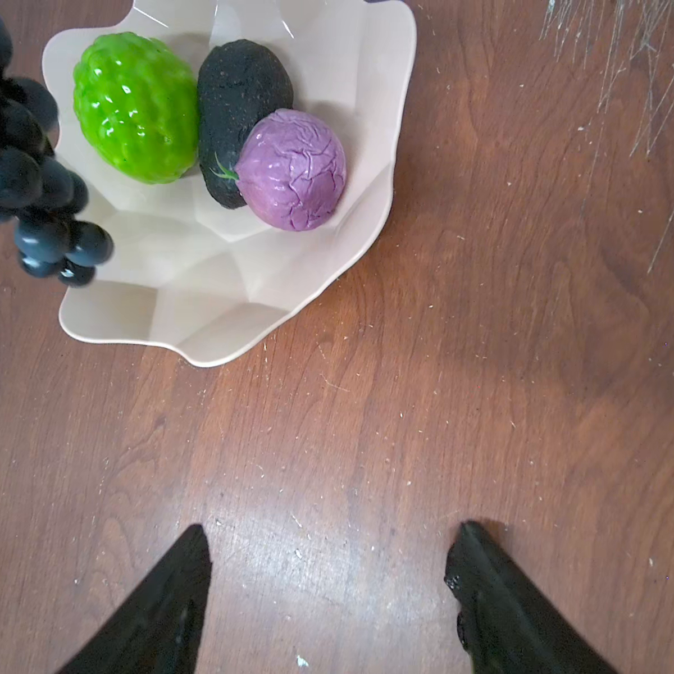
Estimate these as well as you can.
To make the bumpy green fruit at pixel x=135, y=87's bounding box enclose the purple round fruit at pixel x=292, y=162 as well, do you extend it on the left or right side? Answer: Right
Would turning the camera left reduce the error in centring the fruit bowl at pixel x=206, y=277? Answer: Yes
From the camera's view, does putting your hand on the right side of the bumpy green fruit at pixel x=135, y=87 and pushing move the bumpy green fruit at pixel x=135, y=87 toward the dark avocado? Answer: No
If the gripper must move away from the dark avocado, should it shift right or left in this view? Answer: Right
Is a rightward sweep from the image centre the one that risks meeting the fruit bowl at pixel x=206, y=277? Answer: No
